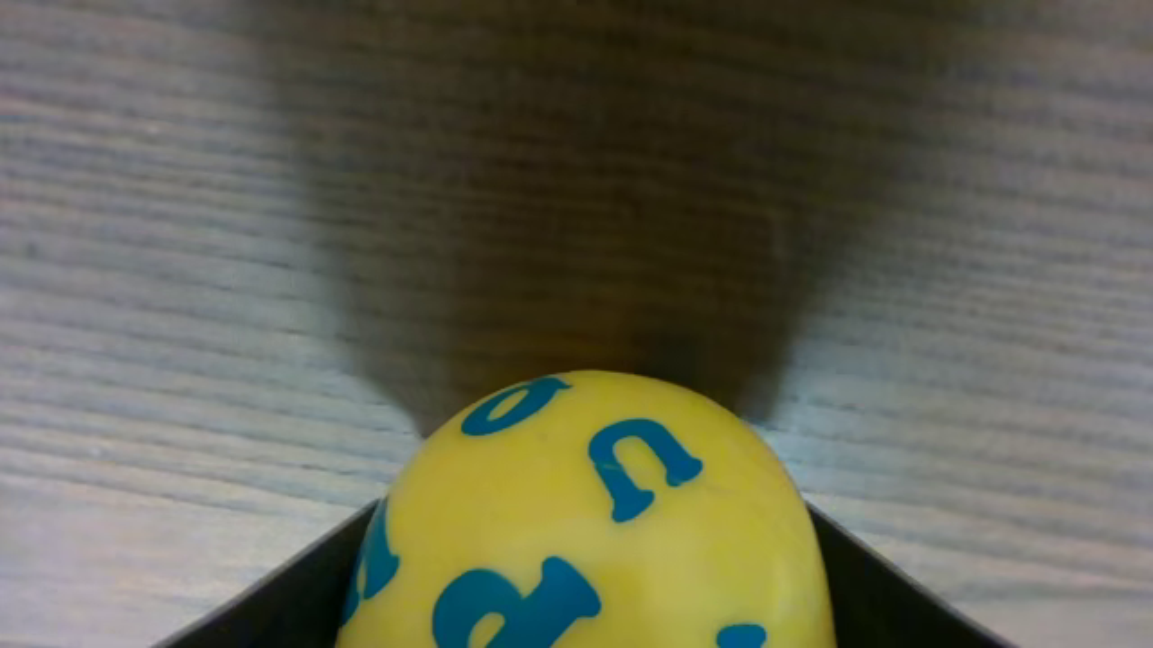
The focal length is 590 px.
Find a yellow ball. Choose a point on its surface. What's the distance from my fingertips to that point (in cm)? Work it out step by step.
Where the fingertips would meet: at (576, 532), depth ≈ 9.5 cm
Yellow ball: at (590, 522), depth ≈ 6.5 cm
Forward = object depth - fingertip depth = 6.5 - 9.5 = -3.0 cm
Right of the fingertips ≈ 0.2 cm
Down from the fingertips ≈ -1.2 cm
Total distance = sqrt(forward^2 + right^2 + down^2) = sqrt((-3.0)^2 + 0.2^2 + (-1.2)^2) = 3.2 cm
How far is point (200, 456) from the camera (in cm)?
11.2
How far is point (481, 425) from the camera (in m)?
0.077
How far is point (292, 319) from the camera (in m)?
0.094
